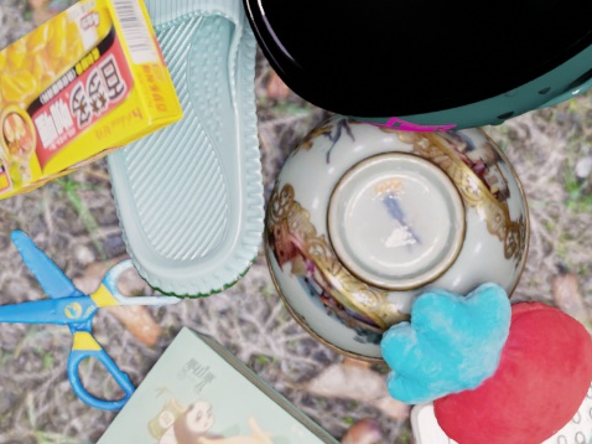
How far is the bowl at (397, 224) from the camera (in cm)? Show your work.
Edges: (265, 235), (531, 235)
Physical size ≈ 14.9 cm
Size in pixels = 531 - 265 = 266 px
Focal length ≈ 1140 px
Depth = focal length · physical size / size in pixels = 1140 · 14.9 / 266 = 63.9 cm
